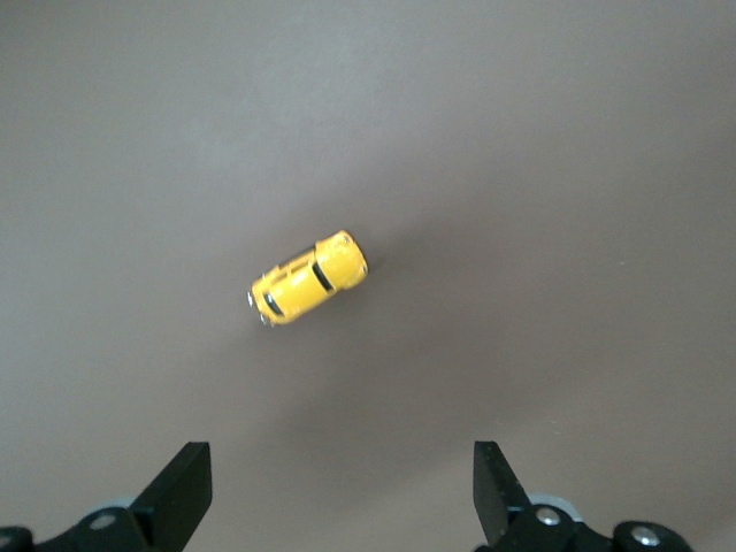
please estimate depth for the yellow beetle car
15.0 in
how long is the yellow beetle car
4.2 in
Looking at the yellow beetle car, how wide is it?
1.8 in
